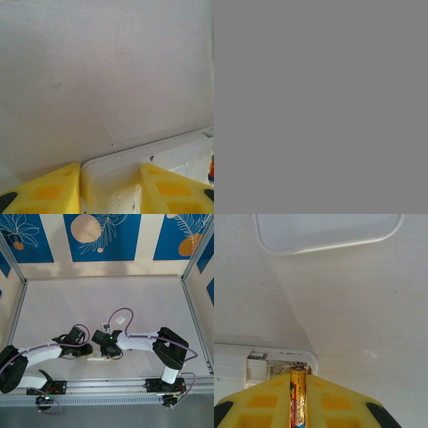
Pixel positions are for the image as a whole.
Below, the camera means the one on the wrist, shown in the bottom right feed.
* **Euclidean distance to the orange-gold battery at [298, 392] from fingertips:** 0.006 m
